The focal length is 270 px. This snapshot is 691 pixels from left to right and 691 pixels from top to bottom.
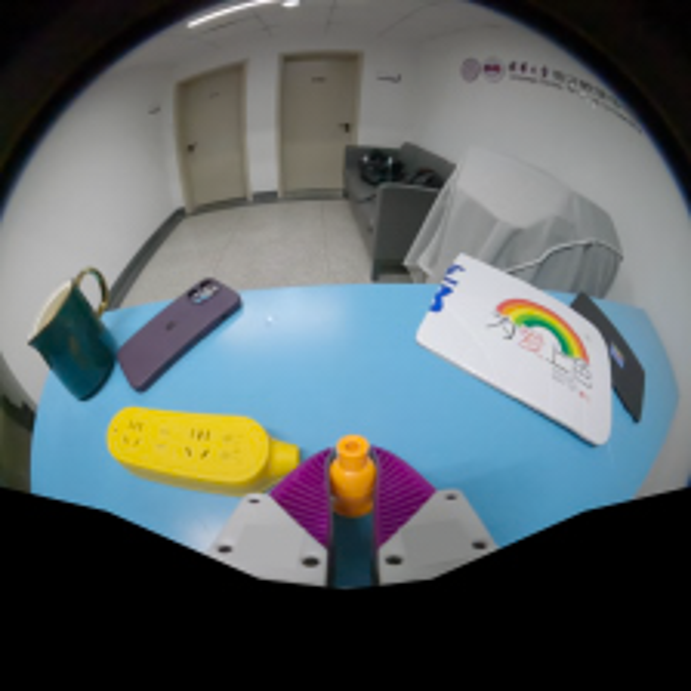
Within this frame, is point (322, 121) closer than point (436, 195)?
No

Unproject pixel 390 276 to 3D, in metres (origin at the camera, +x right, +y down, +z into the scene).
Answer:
(0.318, -0.495, 1.890)

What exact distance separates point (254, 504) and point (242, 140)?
3533mm

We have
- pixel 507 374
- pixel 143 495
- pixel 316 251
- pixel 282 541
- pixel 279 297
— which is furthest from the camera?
pixel 316 251

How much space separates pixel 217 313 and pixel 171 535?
23.5 centimetres

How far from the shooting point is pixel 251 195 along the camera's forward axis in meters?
2.79

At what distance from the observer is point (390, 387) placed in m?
0.24

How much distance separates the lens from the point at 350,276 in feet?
6.10

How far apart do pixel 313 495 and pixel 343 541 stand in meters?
0.09

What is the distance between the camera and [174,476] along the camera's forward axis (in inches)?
5.80

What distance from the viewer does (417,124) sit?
6.977 ft

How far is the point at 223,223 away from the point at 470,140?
251.2cm

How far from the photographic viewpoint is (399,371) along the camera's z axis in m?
0.25

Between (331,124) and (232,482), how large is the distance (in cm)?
344.5

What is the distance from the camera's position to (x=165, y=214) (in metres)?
2.42

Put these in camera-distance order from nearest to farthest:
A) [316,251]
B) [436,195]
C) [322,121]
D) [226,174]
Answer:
[436,195] < [316,251] < [322,121] < [226,174]

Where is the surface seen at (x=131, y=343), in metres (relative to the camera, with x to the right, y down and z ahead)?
(-0.252, -0.001, 0.241)

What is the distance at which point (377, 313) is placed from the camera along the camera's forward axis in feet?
1.00

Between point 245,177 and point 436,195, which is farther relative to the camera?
point 245,177

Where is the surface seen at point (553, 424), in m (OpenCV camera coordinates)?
(0.223, 0.085, 0.214)

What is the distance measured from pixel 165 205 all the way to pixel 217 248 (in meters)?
1.37

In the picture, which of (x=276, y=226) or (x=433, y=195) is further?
(x=276, y=226)

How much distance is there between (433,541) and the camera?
65mm
